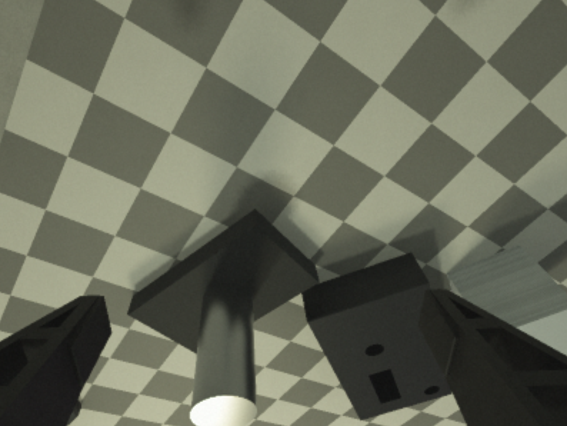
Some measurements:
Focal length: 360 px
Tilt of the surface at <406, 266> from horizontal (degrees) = 90
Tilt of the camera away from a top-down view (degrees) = 37
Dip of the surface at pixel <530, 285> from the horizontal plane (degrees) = 90
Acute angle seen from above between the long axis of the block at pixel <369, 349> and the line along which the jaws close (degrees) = 68
